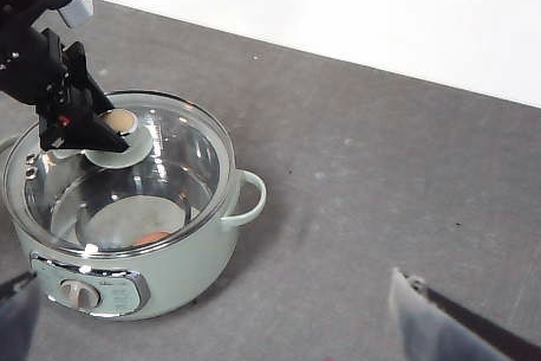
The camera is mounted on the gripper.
which way to nudge the arm for the pot at (183, 269), left or right
Tell me briefly.
The pot at (183, 269) lies to the gripper's left.
Tell me whether the jaws would still fall short of the pot at (183, 269) once pushed 60 cm along their axis.
No
